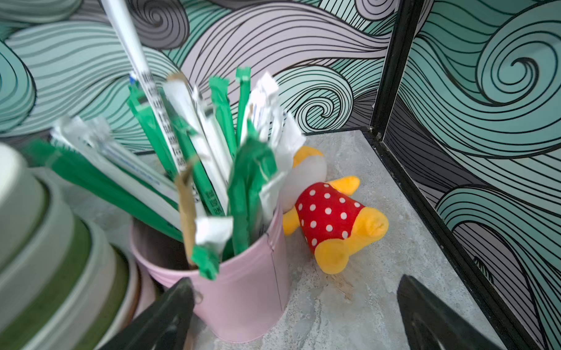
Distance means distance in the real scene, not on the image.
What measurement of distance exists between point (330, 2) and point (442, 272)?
434mm

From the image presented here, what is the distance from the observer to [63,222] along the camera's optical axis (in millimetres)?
101

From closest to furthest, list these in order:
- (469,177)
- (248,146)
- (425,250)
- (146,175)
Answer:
(248,146) < (146,175) < (425,250) < (469,177)

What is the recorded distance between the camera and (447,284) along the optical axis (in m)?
0.240

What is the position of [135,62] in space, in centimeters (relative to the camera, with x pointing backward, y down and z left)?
(-12.7, -6.2, 8.5)

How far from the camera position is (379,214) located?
0.773ft

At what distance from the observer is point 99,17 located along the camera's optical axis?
358 millimetres

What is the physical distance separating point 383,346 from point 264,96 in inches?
9.91

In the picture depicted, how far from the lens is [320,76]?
1.448 feet

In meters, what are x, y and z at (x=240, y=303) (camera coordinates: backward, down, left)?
(-0.160, 0.090, 0.029)

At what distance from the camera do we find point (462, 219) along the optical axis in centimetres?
31.8

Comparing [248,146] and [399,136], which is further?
[399,136]

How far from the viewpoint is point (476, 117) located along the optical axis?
0.275 meters

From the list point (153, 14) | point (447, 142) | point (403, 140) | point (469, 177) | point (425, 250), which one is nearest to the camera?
point (425, 250)

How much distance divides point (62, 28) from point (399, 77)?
611 millimetres

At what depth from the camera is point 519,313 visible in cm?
24.8

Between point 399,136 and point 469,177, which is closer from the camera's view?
point 469,177

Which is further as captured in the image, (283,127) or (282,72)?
(282,72)

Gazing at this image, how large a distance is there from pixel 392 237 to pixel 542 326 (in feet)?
0.598

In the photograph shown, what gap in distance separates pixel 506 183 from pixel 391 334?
23.0cm

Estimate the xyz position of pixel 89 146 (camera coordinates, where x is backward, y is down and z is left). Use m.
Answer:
(-0.129, -0.015, 0.109)

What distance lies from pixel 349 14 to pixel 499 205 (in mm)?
377

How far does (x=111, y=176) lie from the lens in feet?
0.446
